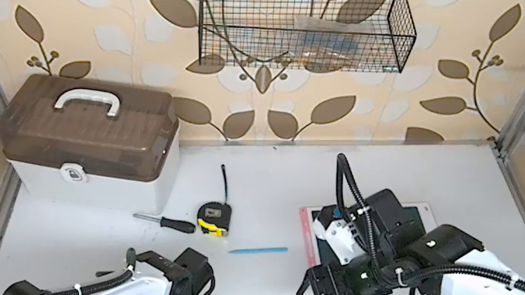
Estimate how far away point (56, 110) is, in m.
1.003
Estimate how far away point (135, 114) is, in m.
0.989
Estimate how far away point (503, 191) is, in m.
1.148
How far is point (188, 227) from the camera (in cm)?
106.5
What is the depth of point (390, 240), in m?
0.638
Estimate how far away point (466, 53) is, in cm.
107.2
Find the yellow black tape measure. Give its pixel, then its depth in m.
(214, 219), 1.054 m
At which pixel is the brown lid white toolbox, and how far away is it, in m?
(112, 145), 0.945 m
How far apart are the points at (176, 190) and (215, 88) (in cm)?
24.3
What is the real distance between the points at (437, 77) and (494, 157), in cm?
26.3
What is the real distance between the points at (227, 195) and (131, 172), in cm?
22.7
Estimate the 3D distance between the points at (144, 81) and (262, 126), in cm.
30.0
